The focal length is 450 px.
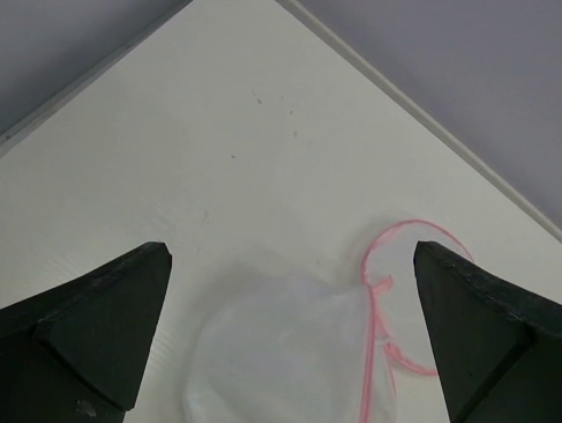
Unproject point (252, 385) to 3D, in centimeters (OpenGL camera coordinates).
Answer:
(-2.1, -12.6, -33.2)

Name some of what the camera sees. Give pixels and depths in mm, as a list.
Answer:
- laundry bag [282,380]: 334 mm
- worktop [225,150]: 463 mm

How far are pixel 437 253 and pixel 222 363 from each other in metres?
0.251

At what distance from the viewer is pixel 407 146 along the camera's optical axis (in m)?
0.547

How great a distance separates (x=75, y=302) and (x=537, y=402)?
9.0cm

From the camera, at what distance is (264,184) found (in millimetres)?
465

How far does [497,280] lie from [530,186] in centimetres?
56.2

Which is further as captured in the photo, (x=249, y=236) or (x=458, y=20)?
(x=458, y=20)

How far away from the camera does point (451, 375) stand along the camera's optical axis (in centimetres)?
11.6

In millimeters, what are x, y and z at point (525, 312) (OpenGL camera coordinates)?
(47, -19, -84)

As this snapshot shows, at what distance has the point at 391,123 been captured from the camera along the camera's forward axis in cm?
55.1

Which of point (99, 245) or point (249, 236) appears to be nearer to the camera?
point (99, 245)

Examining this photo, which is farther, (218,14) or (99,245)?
(218,14)

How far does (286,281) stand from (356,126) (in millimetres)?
233

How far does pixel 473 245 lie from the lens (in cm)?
53.2

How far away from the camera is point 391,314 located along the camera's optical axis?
1.482ft

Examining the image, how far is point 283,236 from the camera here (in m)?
0.453

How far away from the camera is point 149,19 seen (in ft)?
1.758
